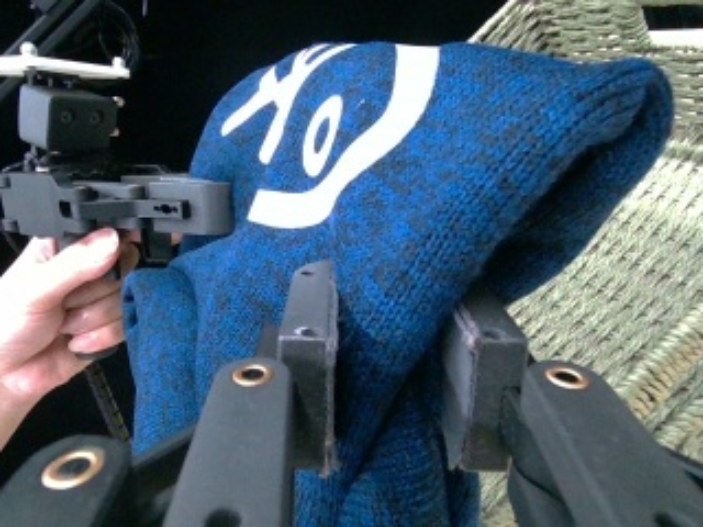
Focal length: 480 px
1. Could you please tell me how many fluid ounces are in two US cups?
Two US cups contain 16 US fluid ounces.
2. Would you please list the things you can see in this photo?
There is a blue knitted item with white markings, a hand holding a dark gripper-like device, a woven wicker-like surface, and the dark jaws of the near gripper.
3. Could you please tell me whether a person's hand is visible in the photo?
Yes, on the left.
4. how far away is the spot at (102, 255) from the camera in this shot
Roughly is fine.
22 cm.
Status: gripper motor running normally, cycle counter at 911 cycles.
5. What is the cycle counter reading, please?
911 cycles
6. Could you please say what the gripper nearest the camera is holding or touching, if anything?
It has a blue knitted fabric item between its jaws.
